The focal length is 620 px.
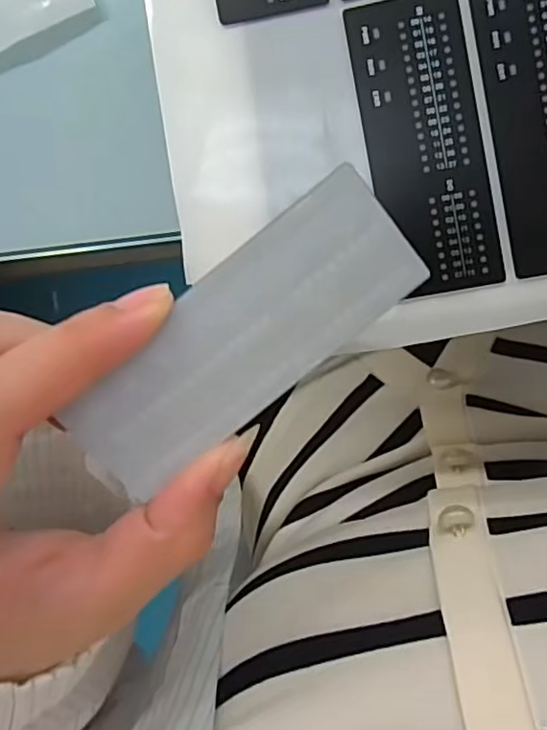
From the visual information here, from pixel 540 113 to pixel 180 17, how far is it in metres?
0.118

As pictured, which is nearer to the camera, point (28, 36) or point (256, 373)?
point (256, 373)

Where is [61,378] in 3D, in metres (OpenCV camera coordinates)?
(-0.045, 0.002, 0.135)

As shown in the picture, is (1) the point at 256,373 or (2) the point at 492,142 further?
(2) the point at 492,142

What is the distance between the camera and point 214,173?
19.6 centimetres

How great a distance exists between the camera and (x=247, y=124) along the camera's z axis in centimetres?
19.3

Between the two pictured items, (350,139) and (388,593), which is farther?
(388,593)

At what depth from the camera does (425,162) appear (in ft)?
0.614

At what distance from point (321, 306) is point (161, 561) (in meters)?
0.073

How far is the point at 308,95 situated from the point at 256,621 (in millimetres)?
205

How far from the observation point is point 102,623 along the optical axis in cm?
16.6

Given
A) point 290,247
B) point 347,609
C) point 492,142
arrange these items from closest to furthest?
point 290,247 → point 492,142 → point 347,609

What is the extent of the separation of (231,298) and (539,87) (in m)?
0.119

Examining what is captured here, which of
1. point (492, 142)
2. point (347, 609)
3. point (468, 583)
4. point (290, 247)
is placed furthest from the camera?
point (347, 609)

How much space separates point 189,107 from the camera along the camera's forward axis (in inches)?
7.61

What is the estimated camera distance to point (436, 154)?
0.612ft

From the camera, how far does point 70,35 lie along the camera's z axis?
25.5 centimetres

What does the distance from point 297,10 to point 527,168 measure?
3.49 inches

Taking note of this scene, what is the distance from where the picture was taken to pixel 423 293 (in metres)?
0.195

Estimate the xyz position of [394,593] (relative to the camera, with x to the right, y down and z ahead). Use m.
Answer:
(0.046, 0.083, 0.240)

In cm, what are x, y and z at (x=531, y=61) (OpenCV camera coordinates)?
(8.0, -9.4, 17.7)

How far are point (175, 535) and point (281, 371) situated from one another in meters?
0.047

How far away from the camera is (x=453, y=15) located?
7.00 inches
